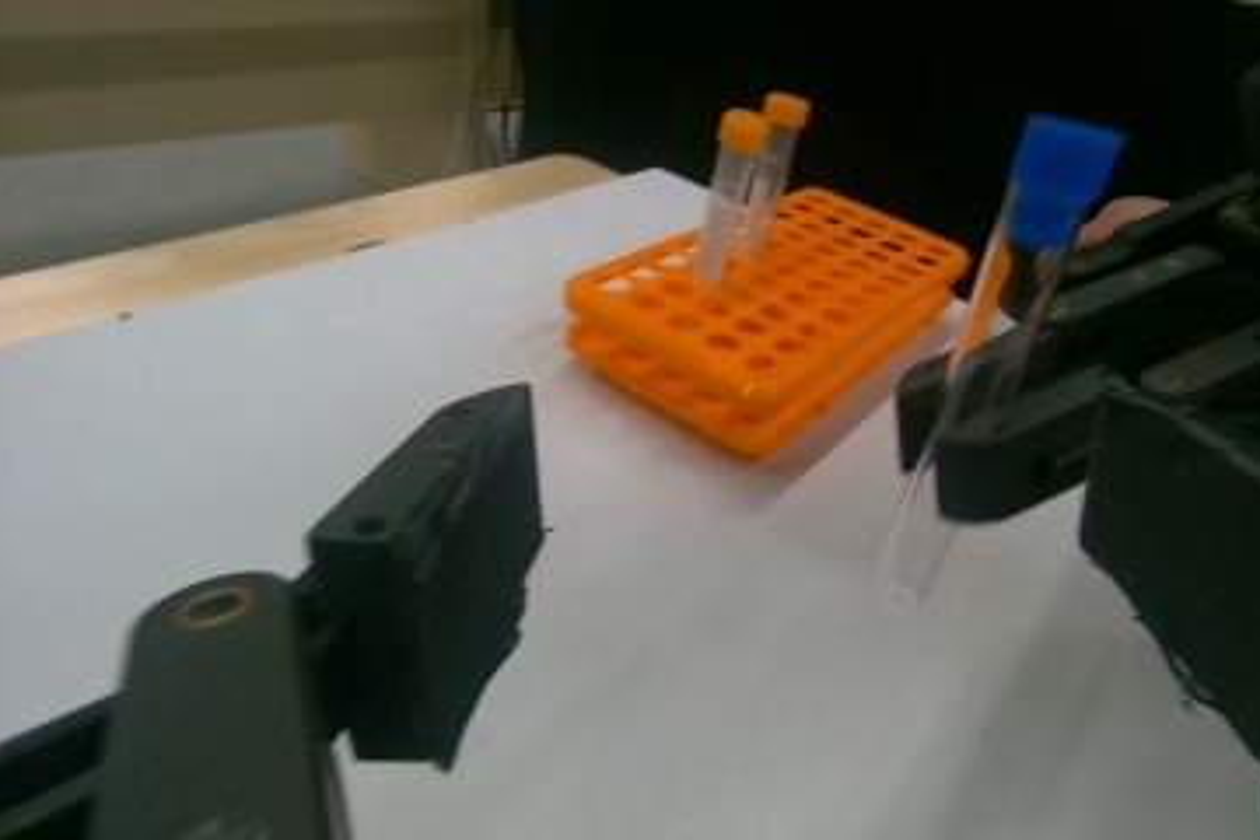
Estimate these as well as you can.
<question>Looking at the blue cap, how wide is it? Use inches.</question>
<answer>0.6 inches</answer>
